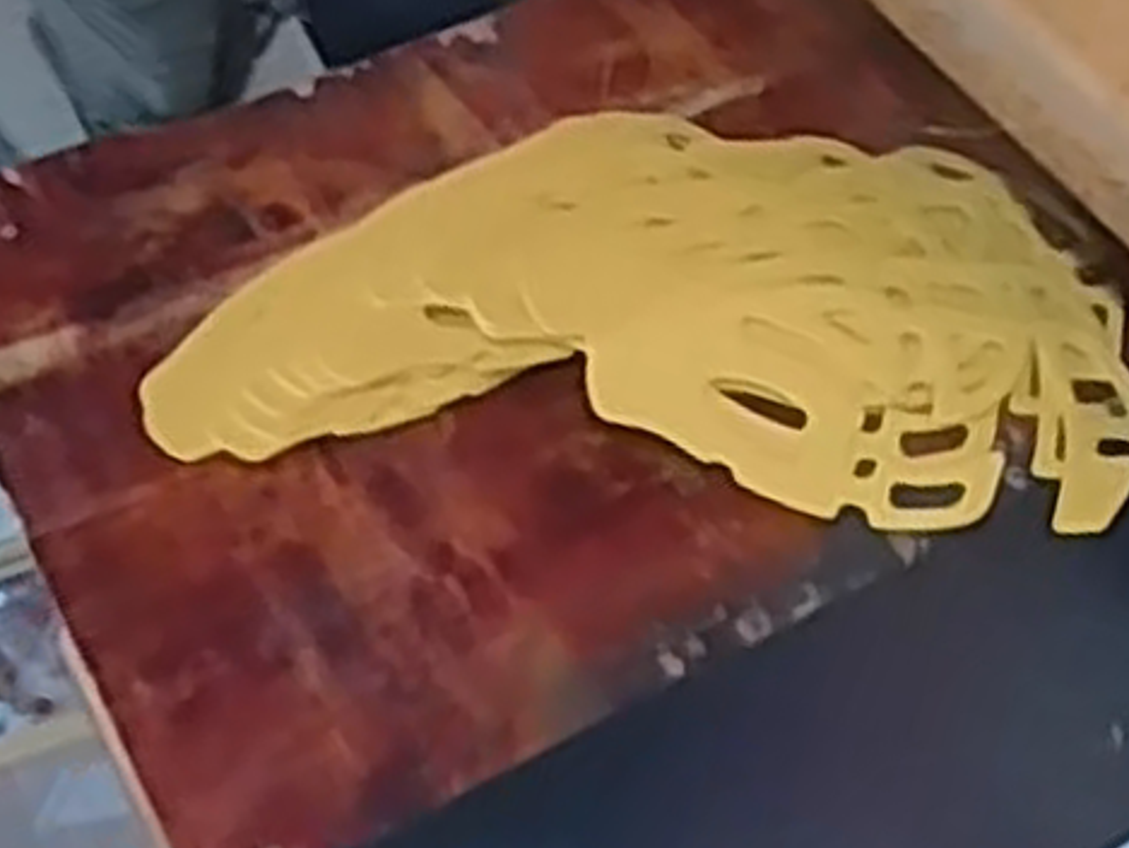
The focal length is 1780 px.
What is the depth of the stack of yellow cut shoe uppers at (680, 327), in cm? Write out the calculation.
Edges: (144, 377), (1128, 478)
Real size ~ 43.3 cm
Apparent size = sqrt((1128 - 144)**2 + (478 - 377)**2) = 989 px
Distance from the camera = focal length * real size / apparent size = 1780 * 43.3 / 989 = 77.9 cm
